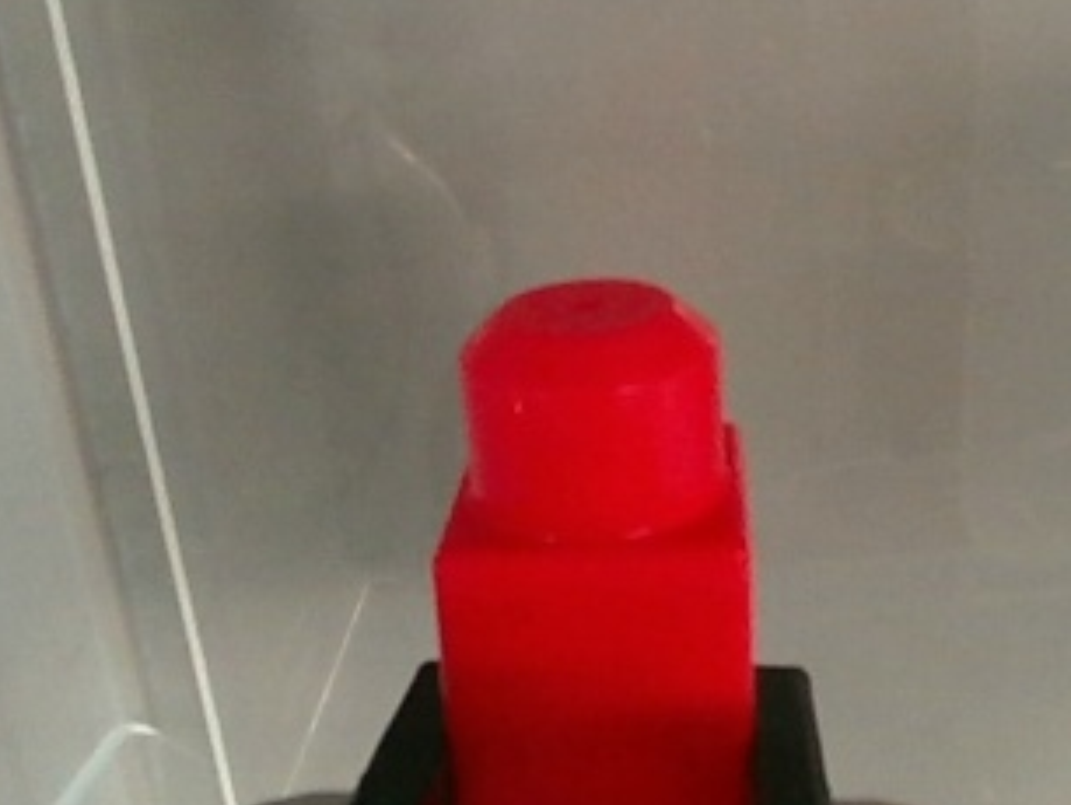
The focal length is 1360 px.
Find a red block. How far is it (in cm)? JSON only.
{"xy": [593, 617], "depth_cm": 13.4}
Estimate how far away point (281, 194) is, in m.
0.21
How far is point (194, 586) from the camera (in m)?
0.24
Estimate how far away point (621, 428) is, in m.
0.13
